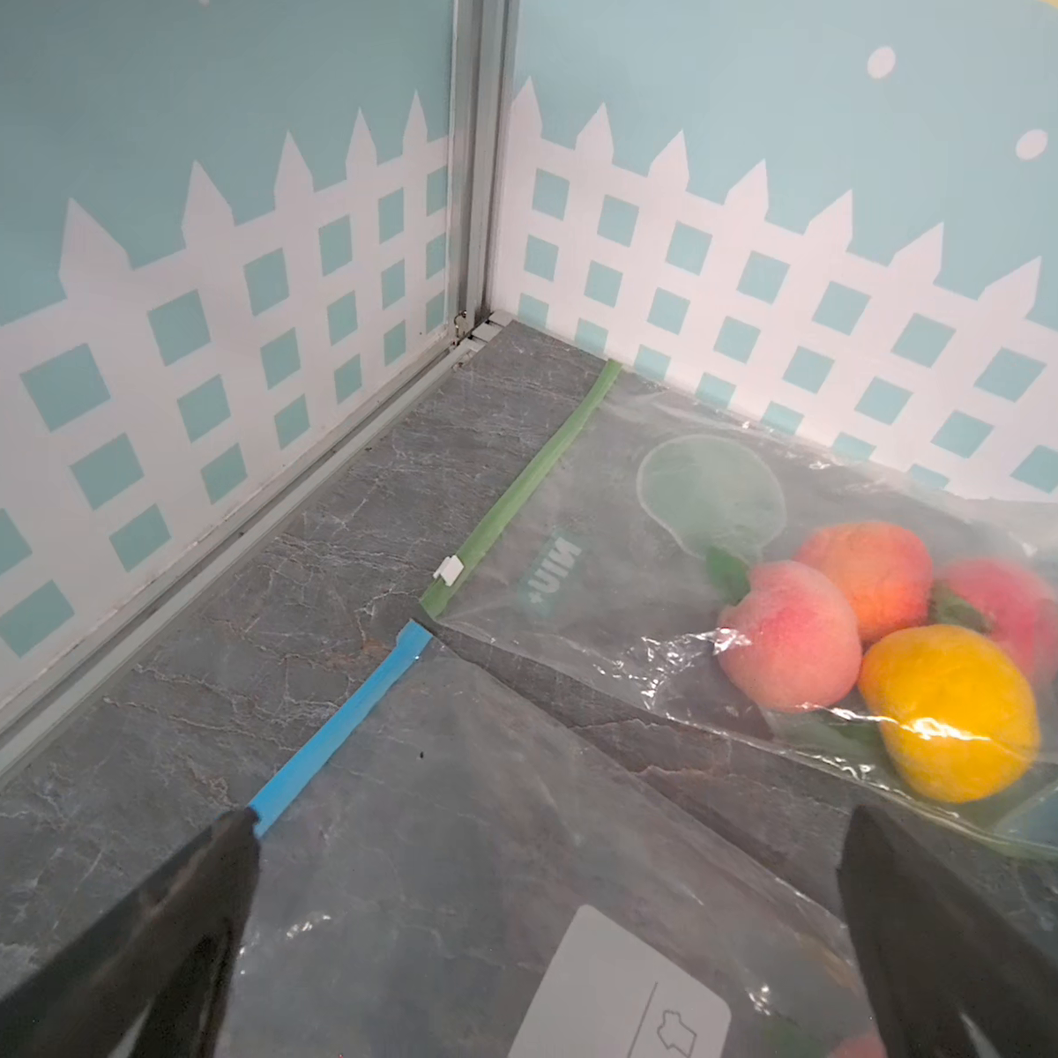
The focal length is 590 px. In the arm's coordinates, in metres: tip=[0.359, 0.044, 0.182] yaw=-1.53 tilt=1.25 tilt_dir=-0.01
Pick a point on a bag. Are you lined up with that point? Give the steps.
Bag: at (660, 516)
Spot straight below the gripper: (476, 1006)
Error right in the picture ≈ 0.100 m
Error up in the picture ≈ 0.237 m
Picture right, in the arm's axes = (cos(yaw), sin(yaw)) = (cos(-1.53), sin(-1.53)) = (0.041, -0.999)
Picture up, in the arm's axes = (-sin(yaw), cos(yaw)) = (0.999, 0.041)
Move = error right × picture right + error up × picture up = 0.100 × (0.041, -0.999) + 0.237 × (0.999, 0.041) = (0.241, -0.090) m
Target = tip + move = (0.359, 0.044) + (0.241, -0.090) = (0.600, -0.046) m
Length of the move = √(0.241² + (-0.090)²) = 0.257 m
Lined up (within 0.02 m)? 0.257 ≥ 0.02, so no
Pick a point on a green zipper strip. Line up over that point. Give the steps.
Green zipper strip: at (502, 512)
Spot straight below the gripper: (476, 1006)
Error right in the picture ≈ -0.004 m
Error up in the picture ≈ 0.222 m
Picture right, in the arm's axes = (cos(yaw), sin(yaw)) = (cos(-1.53), sin(-1.53)) = (0.041, -0.999)
Picture up, in the arm's axes = (-sin(yaw), cos(yaw)) = (0.999, 0.041)
Move = error right × picture right + error up × picture up = -0.004 × (0.041, -0.999) + 0.222 × (0.999, 0.041) = (0.222, 0.013) m
Target = tip + move = (0.359, 0.044) + (0.222, 0.013) = (0.581, 0.057) m
Length of the move = √(0.222² + 0.013²) = 0.222 m
Lined up before the move (within 0.02 m)? 0.222 ≥ 0.02, so no
